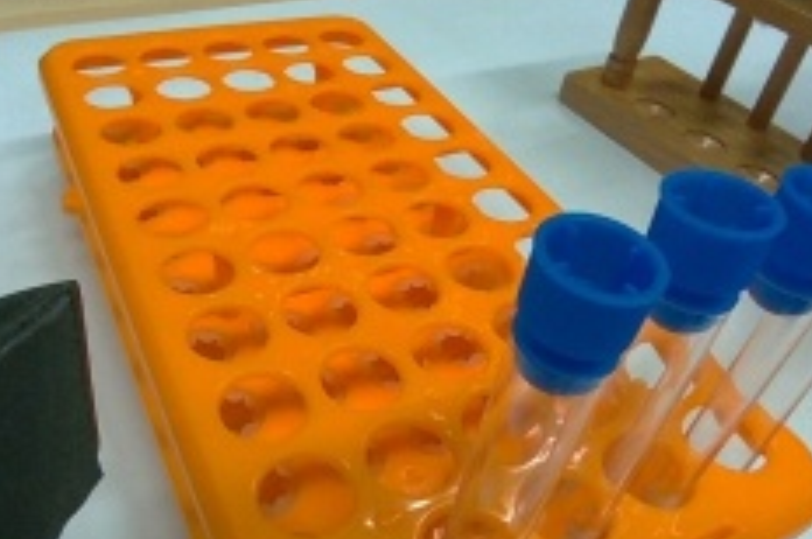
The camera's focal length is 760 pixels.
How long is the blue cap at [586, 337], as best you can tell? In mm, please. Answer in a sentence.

The estimated length of the blue cap at [586, 337] is 23 millimetres.

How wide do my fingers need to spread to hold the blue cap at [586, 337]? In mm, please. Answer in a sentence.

The real width of the blue cap at [586, 337] is roughly 15 millimetres.

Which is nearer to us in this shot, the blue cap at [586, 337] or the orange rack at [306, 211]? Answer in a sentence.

Out of the blue cap at [586, 337] and the orange rack at [306, 211], closest to the camera is the blue cap.

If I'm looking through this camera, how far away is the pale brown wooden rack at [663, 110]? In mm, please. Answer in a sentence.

From the lens, the pale brown wooden rack at [663, 110] is about 357 millimetres away.

